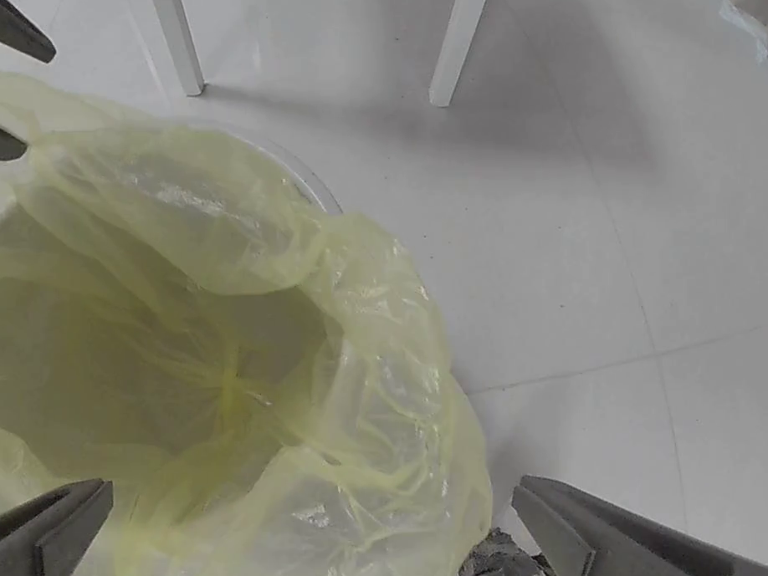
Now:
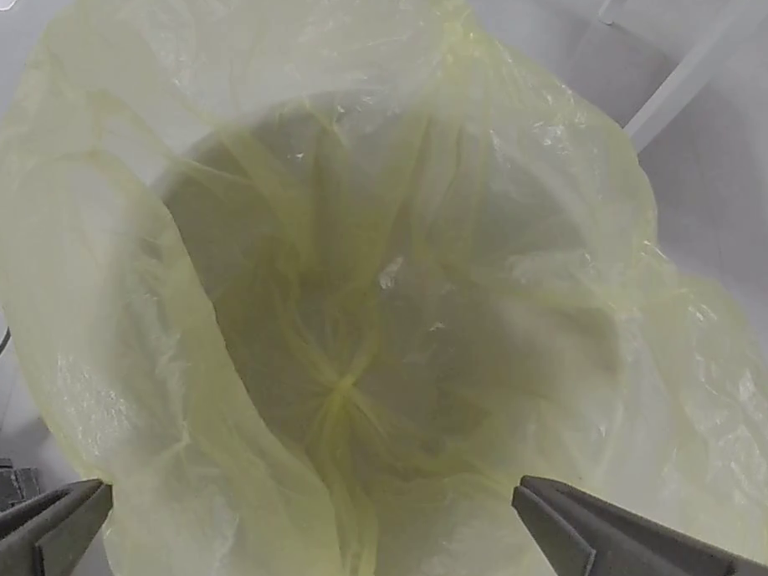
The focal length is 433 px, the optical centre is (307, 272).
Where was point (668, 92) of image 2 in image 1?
[460, 11]
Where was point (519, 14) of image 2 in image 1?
out of view
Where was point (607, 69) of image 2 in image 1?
[430, 6]
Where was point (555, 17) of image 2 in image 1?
out of view
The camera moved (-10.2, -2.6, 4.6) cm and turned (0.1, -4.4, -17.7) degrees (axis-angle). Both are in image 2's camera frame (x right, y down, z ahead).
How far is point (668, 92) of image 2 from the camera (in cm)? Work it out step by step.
Match in image 1: (460, 11)
Lens distortion: too large to triangulate
Depth by eye: about 35.2 cm
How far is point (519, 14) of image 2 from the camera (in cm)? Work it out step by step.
Match in image 1: out of view, so can't triangulate
Depth by eye: about 59.5 cm
